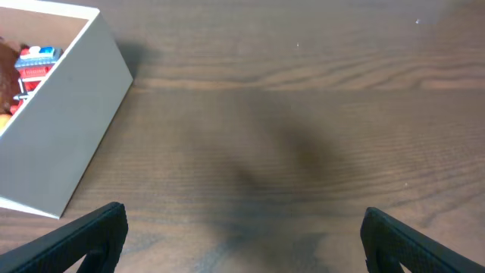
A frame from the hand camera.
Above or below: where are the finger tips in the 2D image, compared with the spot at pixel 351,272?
The finger tips appear above the spot at pixel 351,272 in the 2D image.
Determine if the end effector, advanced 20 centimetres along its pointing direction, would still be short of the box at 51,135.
nope
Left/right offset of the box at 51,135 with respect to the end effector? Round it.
About 6 inches left, I think.
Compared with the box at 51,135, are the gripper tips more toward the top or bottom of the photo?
The gripper tips are closer to the bottom edge than the box at 51,135.
